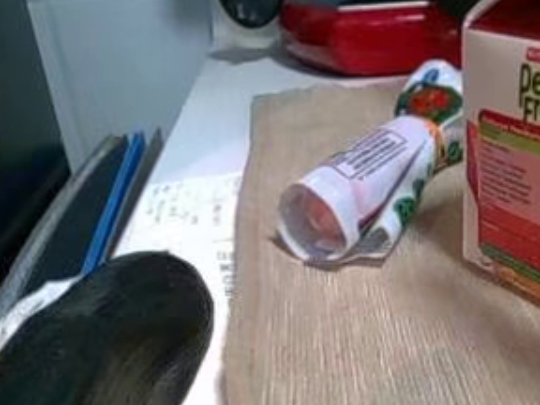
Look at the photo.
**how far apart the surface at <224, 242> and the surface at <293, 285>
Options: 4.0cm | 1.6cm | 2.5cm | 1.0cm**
4.0cm

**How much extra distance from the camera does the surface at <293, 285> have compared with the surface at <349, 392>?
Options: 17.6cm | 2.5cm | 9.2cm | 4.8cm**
4.8cm

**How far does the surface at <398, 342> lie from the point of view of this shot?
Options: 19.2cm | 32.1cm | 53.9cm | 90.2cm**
19.2cm

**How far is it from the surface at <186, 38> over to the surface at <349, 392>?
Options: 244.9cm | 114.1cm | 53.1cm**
53.1cm

